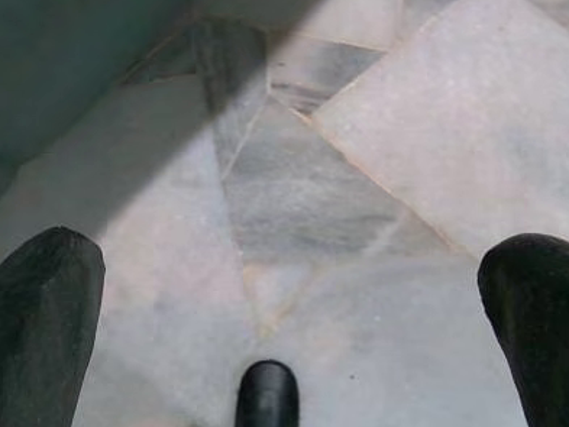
- In the actual world, the spot at (197, 158) is how far from the spot at (309, 117), in inches?
- 5.6 in
- In the actual world, the spot at (545, 241) is how far from the spot at (381, 298), in inches?
- 23.0 in
- In the actual world, the spot at (306, 353) is how far from the spot at (507, 254), in inches?
- 22.9 in
- how far away is the spot at (309, 117) from the camera in this shot
Measure in inches.
- 27.7 in
- Guess how far the spot at (306, 353) is from the lens. Measure in inches.
- 26.0 in
- Determine whether the spot at (197, 158) is located at a distance greater than 70 in from the camera.
- No
- Is the spot at (507, 254) further away from the camera than the spot at (110, 365)?
- No
- How far is the spot at (545, 241) from where the picture was taken, in inches?
- 3.8 in
